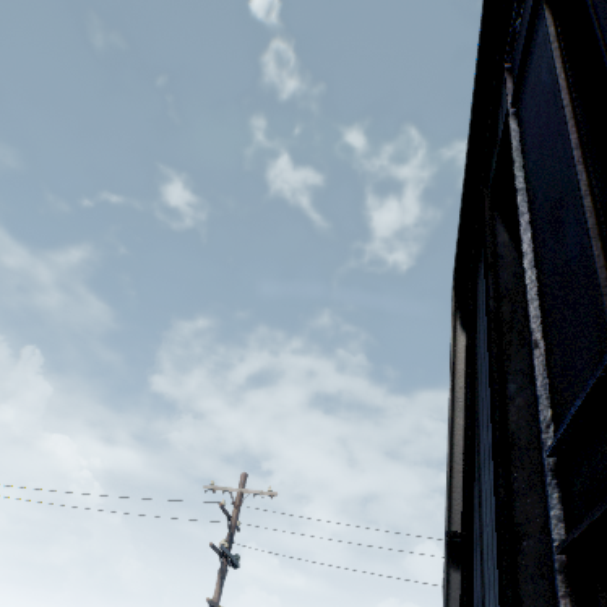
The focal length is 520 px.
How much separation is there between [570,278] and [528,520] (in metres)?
2.88

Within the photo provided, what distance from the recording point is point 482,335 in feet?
28.3

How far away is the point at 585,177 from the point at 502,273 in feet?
12.7

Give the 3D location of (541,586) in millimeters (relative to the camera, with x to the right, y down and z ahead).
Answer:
(2343, 2792, 4775)

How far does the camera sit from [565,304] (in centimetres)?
381

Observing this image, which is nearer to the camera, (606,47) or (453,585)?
(606,47)

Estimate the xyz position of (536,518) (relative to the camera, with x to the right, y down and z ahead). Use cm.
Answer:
(245, 228, 521)

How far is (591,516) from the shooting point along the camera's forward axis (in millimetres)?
2704

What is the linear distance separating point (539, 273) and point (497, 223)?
3.75m

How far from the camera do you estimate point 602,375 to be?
9.33ft

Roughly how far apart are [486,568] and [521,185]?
4868 millimetres

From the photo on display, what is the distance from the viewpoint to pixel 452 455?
8956 millimetres

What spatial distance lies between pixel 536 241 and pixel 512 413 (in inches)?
87.5

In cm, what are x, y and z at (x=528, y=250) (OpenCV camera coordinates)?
(210, -45, 499)

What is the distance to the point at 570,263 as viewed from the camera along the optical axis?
3.80 m

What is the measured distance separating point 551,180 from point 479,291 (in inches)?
198

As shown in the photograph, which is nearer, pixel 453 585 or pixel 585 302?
pixel 585 302

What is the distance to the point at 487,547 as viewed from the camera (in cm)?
661

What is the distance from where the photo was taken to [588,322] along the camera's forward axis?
331 centimetres

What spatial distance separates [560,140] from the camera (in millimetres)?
4398
